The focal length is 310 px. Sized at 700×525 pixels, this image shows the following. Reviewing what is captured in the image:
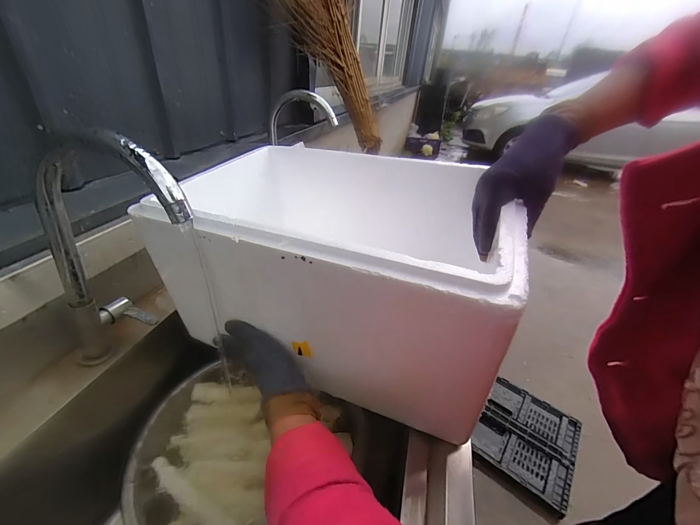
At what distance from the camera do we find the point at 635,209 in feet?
0.66

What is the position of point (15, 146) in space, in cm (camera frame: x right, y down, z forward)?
(-44.5, -15.5, 41.4)

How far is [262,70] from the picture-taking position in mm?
980

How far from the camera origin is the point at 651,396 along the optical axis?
0.33 meters

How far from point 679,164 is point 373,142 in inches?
39.24

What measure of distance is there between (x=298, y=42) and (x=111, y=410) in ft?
3.22

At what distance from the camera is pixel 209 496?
42.7 centimetres

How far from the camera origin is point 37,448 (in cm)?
40.5

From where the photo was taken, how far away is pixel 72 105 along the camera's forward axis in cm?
46.0

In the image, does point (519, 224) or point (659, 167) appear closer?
point (659, 167)

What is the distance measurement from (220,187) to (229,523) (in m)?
0.46

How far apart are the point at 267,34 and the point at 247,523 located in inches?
41.38

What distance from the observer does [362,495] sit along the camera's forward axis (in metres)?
0.23

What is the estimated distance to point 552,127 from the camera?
349mm

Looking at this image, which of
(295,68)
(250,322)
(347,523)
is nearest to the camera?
(347,523)

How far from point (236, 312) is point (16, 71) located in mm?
418

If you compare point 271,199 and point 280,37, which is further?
point 280,37

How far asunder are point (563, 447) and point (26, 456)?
4.545 feet

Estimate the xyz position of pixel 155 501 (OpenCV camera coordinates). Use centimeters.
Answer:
(-26.2, 32.2, 41.9)

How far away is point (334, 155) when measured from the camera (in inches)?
20.05

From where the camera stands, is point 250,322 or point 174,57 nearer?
point 250,322

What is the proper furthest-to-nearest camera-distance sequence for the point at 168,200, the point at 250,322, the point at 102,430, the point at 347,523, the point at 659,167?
1. the point at 102,430
2. the point at 250,322
3. the point at 168,200
4. the point at 347,523
5. the point at 659,167

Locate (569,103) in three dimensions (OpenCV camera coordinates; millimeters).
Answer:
(245, -177, 347)
